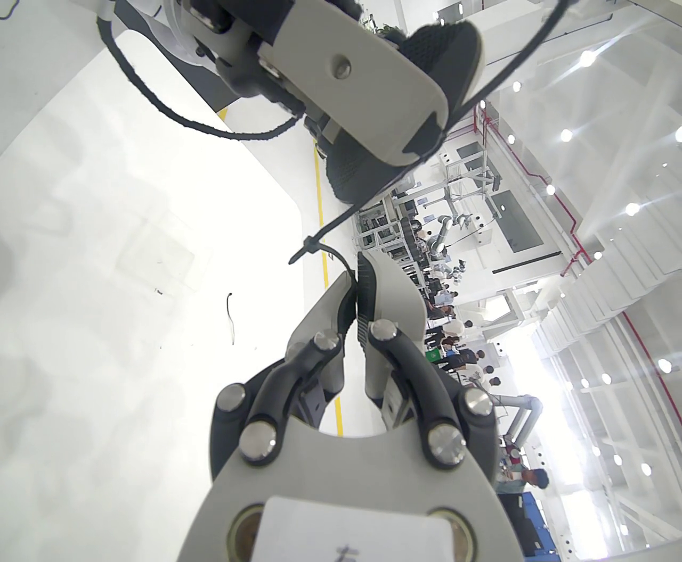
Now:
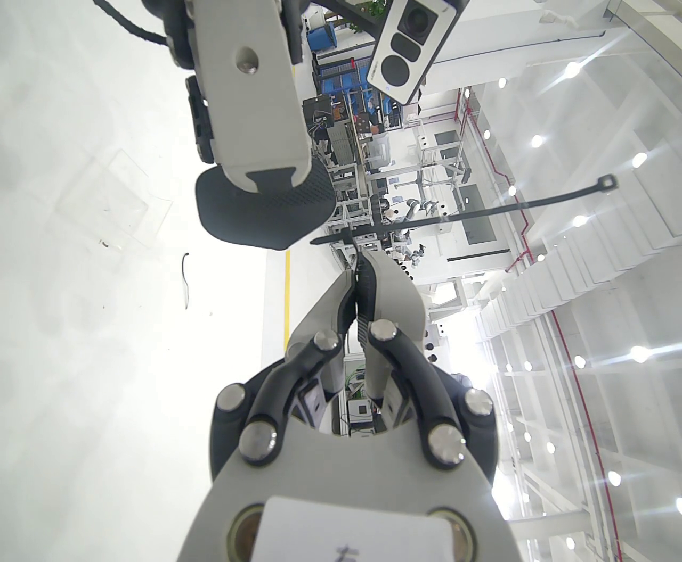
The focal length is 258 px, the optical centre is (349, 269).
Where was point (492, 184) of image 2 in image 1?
[527, 187]
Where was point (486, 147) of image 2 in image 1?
[513, 151]
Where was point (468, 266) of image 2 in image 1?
[517, 276]
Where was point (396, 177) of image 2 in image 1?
[424, 197]
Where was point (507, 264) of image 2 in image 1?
[561, 268]
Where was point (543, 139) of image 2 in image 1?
[573, 132]
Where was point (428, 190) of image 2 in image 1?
[459, 204]
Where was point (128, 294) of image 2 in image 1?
[181, 334]
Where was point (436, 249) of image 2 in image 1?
[478, 262]
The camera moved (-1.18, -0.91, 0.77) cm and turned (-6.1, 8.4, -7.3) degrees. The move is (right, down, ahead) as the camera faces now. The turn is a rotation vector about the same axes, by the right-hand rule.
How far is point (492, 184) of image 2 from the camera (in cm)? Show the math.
Match in image 1: (527, 187)
Lens distortion: small
Without the rotation = (527, 187) rotated by (6.1, -8.4, 7.3) degrees = (491, 184)
Shift in x = 491 - 492 = -1 px, too small to triangulate
Estimated depth ≈ 614.7 cm
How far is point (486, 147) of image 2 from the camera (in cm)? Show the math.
Match in image 1: (513, 151)
Lens distortion: small
Without the rotation = (513, 151) rotated by (6.1, -8.4, 7.3) degrees = (485, 147)
Shift in x = 485 - 486 = -1 px, too small to triangulate
Estimated depth ≈ 631.6 cm
